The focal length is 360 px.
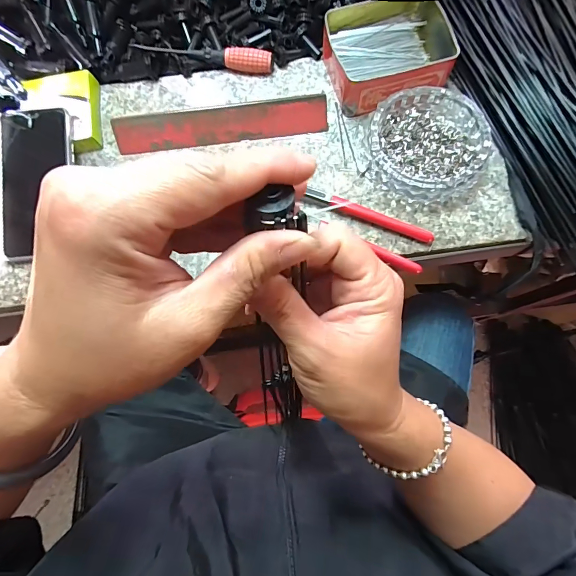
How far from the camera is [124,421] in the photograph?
46.6cm

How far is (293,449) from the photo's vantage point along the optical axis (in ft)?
1.208

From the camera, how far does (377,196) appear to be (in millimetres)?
375

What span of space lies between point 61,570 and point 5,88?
17.89 inches

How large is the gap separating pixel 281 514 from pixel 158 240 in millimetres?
239

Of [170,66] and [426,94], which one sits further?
[170,66]

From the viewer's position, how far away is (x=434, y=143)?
0.373m

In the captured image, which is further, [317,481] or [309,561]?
[317,481]

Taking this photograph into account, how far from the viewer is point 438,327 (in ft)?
1.559

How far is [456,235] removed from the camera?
14.18 inches

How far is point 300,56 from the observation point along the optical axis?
42.6 cm

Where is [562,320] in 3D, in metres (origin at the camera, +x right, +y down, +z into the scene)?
(0.850, 0.100, 1.100)

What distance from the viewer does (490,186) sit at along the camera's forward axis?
1.222 feet

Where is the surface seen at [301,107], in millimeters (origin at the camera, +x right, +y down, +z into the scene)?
(14, -197, 387)

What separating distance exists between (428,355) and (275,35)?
1.418 ft

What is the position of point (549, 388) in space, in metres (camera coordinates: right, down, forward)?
(0.727, 0.278, 0.987)

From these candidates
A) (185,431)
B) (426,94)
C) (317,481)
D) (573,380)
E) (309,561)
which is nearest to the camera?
(309,561)

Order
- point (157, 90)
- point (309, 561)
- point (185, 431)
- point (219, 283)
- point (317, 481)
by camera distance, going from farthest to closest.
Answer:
point (185, 431) > point (157, 90) > point (317, 481) > point (309, 561) > point (219, 283)

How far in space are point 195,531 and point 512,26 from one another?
0.537 metres

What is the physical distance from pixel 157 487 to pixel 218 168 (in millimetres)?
277

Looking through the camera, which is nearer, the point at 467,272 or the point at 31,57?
the point at 31,57

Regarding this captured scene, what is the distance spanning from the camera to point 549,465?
0.975m

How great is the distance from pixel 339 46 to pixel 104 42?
0.897 feet
